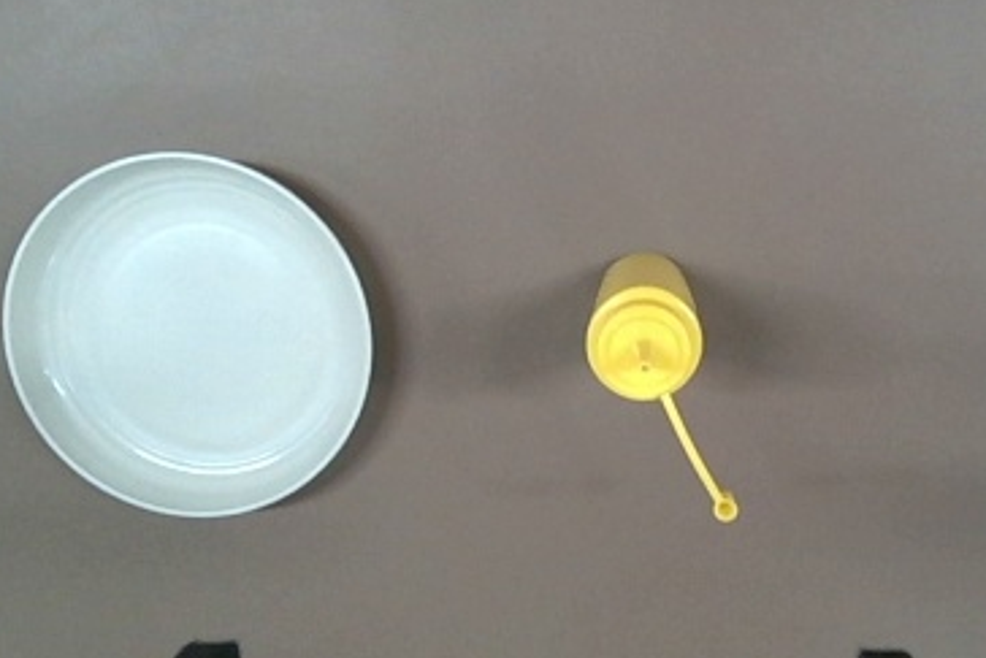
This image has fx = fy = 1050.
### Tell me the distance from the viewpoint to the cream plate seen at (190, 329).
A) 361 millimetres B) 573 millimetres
B

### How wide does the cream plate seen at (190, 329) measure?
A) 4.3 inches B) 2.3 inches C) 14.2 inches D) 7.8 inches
D

